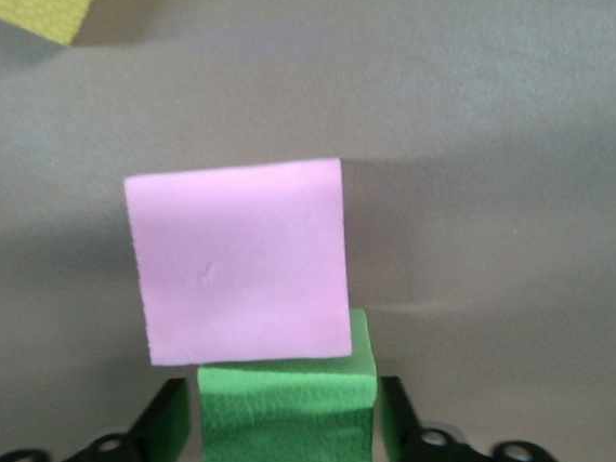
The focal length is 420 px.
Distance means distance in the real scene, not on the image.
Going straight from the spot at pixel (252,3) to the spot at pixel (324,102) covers 0.05 m.
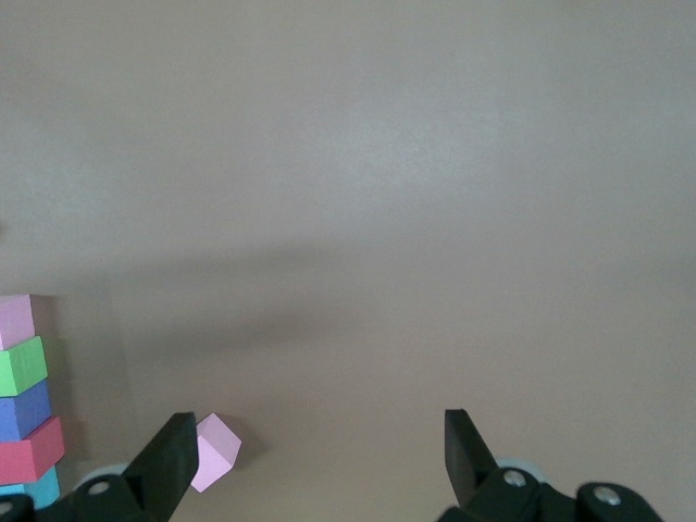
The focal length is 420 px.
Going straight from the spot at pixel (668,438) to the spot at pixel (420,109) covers 0.62 m.
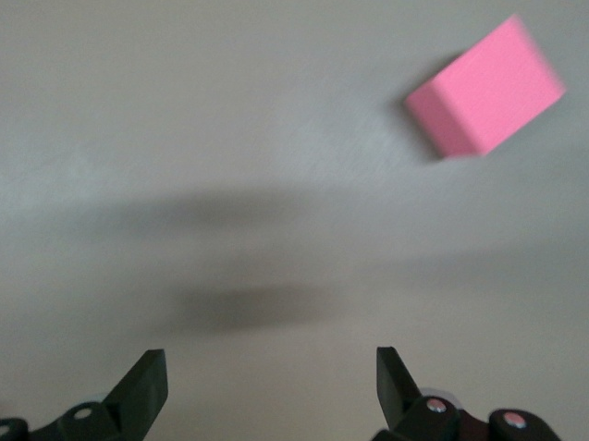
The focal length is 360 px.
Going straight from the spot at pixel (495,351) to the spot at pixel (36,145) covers 0.42 m.
